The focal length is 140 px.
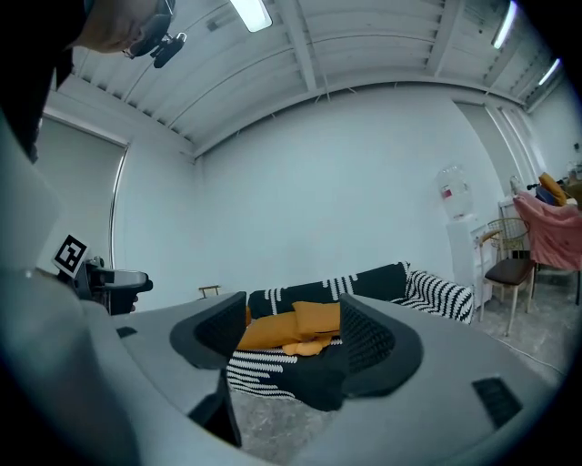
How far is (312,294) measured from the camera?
1.110 m

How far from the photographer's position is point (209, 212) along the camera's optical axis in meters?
1.619

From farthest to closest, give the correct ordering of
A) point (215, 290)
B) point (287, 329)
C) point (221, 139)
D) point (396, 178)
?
point (221, 139) > point (215, 290) > point (396, 178) > point (287, 329)

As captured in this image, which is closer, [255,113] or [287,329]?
[287,329]

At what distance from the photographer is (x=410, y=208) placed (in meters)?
0.974

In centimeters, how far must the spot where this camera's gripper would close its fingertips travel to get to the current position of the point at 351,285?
110.8

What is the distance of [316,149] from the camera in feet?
4.147

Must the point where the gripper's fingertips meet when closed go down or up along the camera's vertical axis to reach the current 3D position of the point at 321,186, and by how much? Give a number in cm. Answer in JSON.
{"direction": "up", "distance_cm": 46.9}

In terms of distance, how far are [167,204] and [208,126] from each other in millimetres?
1175

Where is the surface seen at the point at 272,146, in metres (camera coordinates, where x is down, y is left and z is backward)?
(-0.975, 0.250, -1.422)

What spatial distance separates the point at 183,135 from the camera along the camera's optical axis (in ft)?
4.585

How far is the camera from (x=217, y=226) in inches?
61.23

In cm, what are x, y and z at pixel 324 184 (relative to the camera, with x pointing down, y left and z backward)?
(-43.2, -27.8, -121.9)

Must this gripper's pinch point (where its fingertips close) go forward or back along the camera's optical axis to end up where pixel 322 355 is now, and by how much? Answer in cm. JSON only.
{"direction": "forward", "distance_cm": 47.2}

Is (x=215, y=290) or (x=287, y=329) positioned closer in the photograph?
(x=287, y=329)

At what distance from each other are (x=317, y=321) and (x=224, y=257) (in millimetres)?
1286

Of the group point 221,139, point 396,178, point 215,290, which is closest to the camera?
point 396,178

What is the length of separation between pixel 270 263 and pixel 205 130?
6.609 feet

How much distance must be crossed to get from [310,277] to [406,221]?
97.7cm

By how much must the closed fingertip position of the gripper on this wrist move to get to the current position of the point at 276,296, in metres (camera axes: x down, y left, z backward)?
(0.558, 0.154, -1.101)

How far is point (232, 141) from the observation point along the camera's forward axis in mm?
1626

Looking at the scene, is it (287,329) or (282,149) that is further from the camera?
(282,149)

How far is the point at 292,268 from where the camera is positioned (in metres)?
1.244

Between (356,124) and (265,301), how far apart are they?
6.631 feet

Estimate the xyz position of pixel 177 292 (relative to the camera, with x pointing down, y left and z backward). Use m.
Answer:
(0.635, 1.198, -1.093)

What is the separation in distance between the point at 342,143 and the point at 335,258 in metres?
1.113

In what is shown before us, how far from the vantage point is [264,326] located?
0.800 metres
